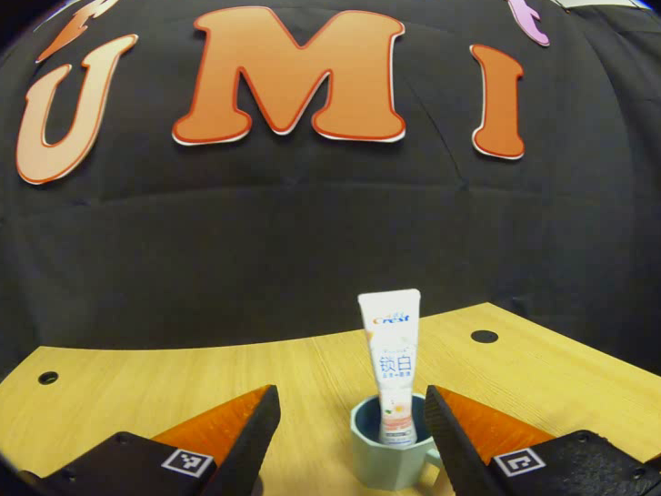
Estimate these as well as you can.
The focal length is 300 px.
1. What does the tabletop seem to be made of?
Wood or wood-effect board
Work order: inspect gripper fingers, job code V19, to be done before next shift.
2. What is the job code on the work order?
V19
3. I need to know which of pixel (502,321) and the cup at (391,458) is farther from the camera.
pixel (502,321)
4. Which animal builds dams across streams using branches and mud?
The beaver
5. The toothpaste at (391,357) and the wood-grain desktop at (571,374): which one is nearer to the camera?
toothpaste
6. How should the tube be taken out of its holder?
Grip it lightly near the top and lift it straight up, so it isn't squeezed and the holder doesn't tip.
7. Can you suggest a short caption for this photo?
Gripper reaching for a tube in a cup
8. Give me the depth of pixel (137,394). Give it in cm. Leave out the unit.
35.2
